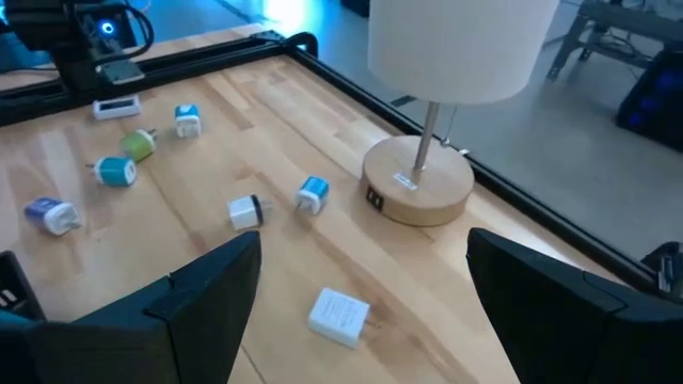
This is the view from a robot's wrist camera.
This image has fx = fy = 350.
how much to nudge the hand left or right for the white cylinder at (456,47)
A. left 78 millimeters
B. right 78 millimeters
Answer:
B. right 78 millimeters
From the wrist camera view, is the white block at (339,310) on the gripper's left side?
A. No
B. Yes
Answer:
B. Yes
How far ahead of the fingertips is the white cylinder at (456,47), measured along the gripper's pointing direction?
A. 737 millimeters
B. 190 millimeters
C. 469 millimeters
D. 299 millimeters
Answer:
B. 190 millimeters
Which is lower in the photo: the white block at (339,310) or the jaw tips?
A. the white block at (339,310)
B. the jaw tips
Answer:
A. the white block at (339,310)
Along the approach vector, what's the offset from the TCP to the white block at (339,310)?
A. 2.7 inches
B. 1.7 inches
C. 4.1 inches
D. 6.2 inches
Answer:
D. 6.2 inches
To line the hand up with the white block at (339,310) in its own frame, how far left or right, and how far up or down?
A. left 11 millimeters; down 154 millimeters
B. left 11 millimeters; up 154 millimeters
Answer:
A. left 11 millimeters; down 154 millimeters
